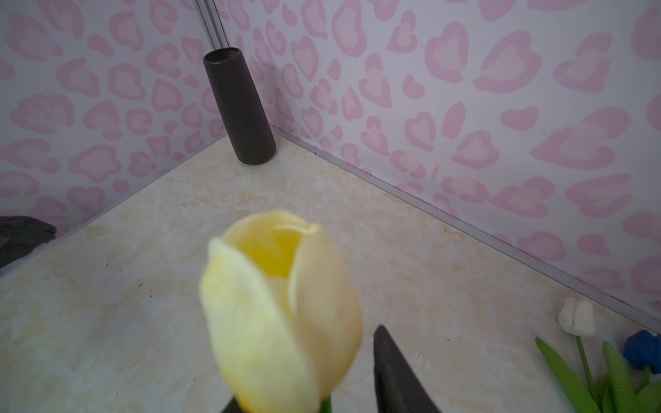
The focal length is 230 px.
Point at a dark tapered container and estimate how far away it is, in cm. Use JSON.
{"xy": [232, 86], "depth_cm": 43.5}
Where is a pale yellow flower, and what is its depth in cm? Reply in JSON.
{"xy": [577, 313], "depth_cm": 29.1}
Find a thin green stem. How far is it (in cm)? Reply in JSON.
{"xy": [579, 340], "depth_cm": 28.8}
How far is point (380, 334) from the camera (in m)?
0.086
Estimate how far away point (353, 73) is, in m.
0.408
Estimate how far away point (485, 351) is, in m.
0.302
